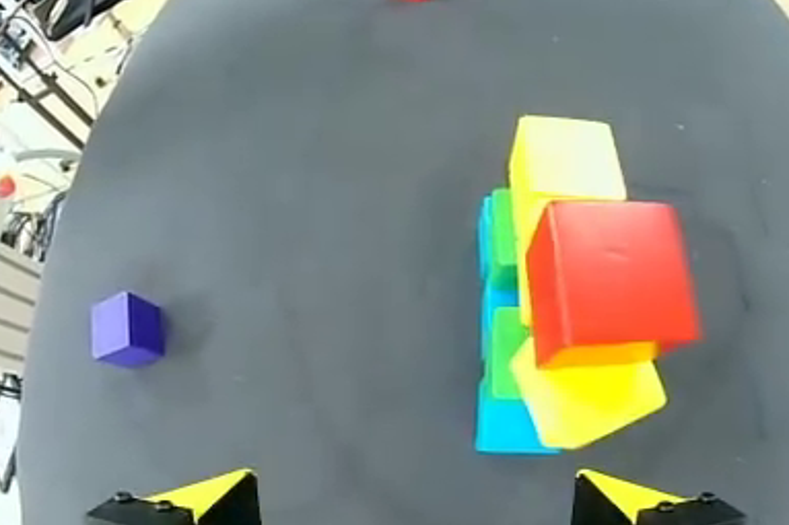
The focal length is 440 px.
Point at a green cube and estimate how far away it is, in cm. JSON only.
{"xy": [507, 330], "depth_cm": 13.7}
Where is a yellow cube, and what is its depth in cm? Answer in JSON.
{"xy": [579, 406], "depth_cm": 10.3}
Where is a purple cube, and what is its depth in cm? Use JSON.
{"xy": [126, 320], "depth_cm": 17.8}
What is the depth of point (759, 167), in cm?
21.0
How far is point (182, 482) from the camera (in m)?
0.187
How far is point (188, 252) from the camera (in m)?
0.218
